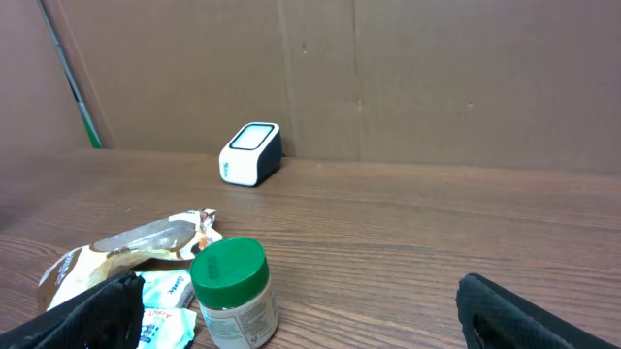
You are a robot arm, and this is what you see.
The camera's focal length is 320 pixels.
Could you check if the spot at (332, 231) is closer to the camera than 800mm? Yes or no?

yes

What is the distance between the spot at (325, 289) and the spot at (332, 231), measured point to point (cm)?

10.8cm

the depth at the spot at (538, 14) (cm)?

45.0cm

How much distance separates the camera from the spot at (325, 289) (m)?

0.343m

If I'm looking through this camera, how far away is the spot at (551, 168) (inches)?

20.9in

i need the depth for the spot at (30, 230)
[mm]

532mm

